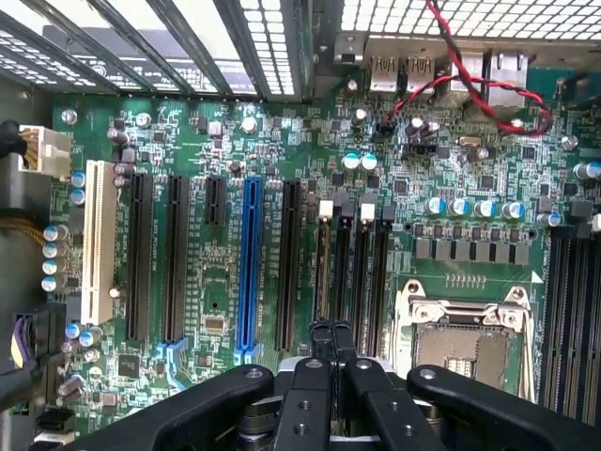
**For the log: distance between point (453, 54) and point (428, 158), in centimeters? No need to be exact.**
Around 5 cm, point to point.

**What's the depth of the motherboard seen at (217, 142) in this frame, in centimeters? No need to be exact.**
Its depth is about 20 cm.

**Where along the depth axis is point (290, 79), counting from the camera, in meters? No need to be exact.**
Roughly 0.17 m from the viewpoint.

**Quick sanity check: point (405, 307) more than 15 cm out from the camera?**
yes

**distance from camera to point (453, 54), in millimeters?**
163 mm.

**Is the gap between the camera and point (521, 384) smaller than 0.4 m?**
yes

